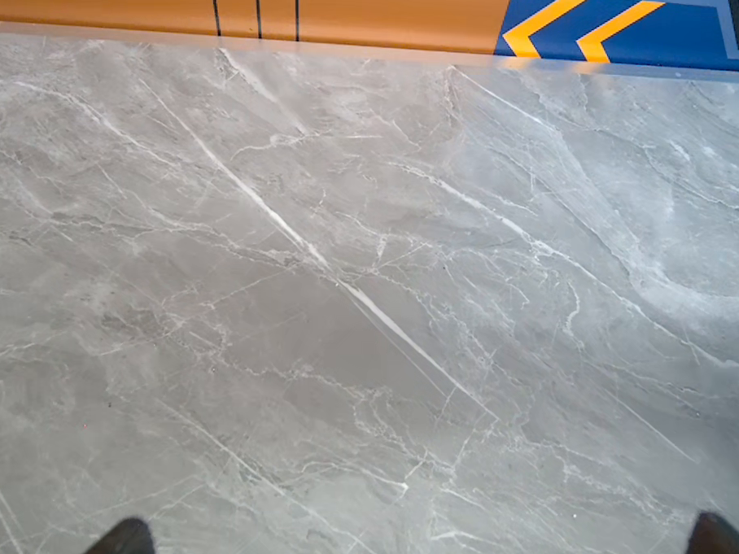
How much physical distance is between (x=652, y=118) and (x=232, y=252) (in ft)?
1.336

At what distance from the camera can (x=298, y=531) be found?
30.5 cm

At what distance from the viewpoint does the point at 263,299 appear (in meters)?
0.369

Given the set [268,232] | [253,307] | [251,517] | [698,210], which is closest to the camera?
[251,517]

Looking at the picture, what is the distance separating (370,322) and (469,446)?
0.096 metres

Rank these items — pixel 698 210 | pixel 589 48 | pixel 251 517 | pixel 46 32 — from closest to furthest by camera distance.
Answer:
pixel 251 517 < pixel 698 210 < pixel 46 32 < pixel 589 48

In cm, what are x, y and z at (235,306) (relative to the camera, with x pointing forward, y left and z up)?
(36.5, 8.4, -1.6)

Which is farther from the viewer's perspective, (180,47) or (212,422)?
(180,47)

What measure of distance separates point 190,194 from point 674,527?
0.374 metres

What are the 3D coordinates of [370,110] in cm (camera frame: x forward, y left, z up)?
(46.7, -0.2, 13.6)

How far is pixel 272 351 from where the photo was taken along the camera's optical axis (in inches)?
13.86

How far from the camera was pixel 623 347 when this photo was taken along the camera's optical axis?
1.224 ft

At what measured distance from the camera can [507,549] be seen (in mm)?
306

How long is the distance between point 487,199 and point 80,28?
37.9 centimetres

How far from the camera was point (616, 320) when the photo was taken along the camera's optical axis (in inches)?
15.10

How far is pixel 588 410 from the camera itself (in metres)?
0.348

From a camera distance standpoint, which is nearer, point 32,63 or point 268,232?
point 268,232

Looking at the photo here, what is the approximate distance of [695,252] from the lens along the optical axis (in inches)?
16.59

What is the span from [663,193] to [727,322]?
119 millimetres

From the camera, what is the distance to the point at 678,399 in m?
0.357

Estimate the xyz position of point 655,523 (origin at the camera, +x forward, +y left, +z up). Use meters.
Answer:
(0.317, -0.169, -0.135)

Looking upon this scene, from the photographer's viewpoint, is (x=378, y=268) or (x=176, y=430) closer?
(x=176, y=430)

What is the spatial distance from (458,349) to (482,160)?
0.166 metres
